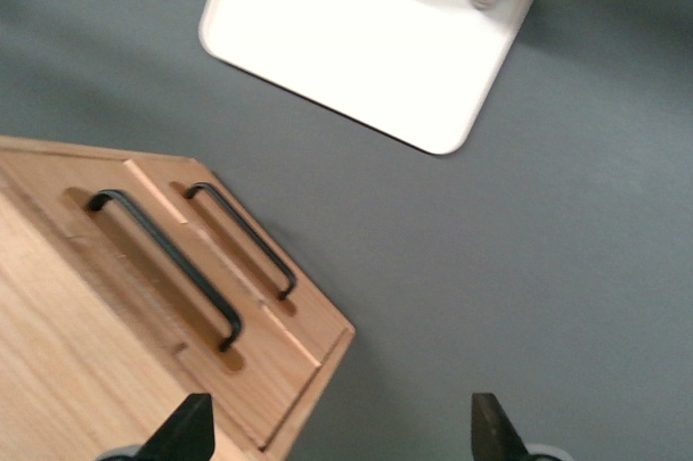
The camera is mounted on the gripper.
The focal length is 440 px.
TCP lateral offset to the handle at x=100, y=198	left by 20.7 centimetres
TCP to the handle at x=100, y=198 along tool axis	21.0 centimetres
